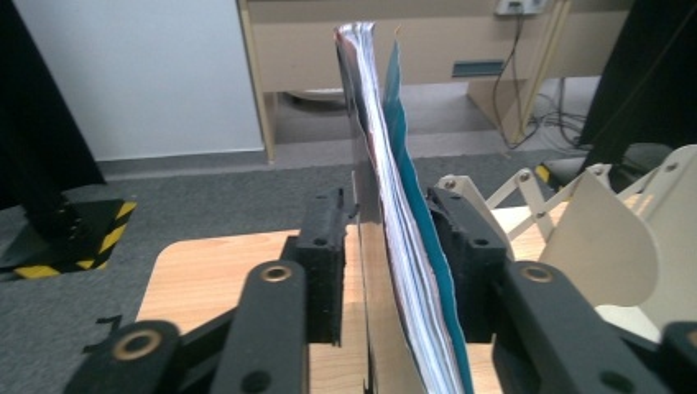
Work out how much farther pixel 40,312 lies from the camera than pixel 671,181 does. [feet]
Roughly 2.5ft

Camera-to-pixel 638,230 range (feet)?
Roughly 0.9ft

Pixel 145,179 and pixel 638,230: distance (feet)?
Roughly 5.6ft

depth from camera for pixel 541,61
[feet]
Roughly 4.9ft

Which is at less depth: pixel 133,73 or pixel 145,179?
Pixel 133,73

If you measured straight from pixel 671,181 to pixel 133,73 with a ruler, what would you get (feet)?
Roughly 5.1ft

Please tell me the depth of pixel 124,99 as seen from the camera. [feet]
Roughly 4.5ft

